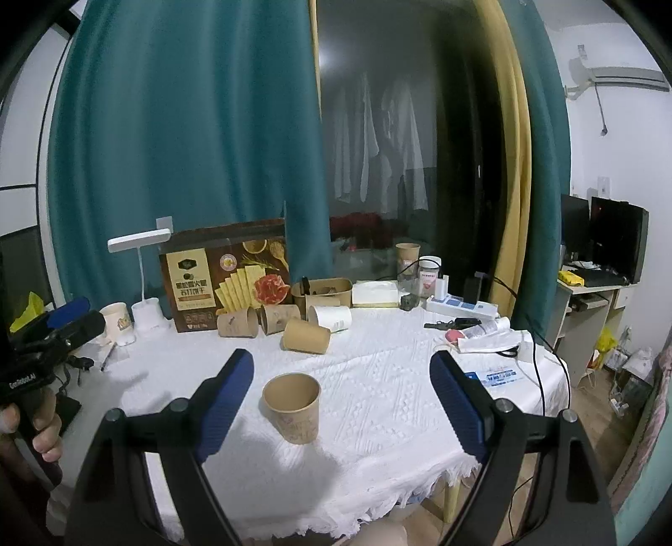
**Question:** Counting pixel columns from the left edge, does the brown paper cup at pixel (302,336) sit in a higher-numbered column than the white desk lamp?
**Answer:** yes

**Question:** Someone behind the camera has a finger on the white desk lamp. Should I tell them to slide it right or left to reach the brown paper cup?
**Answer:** right

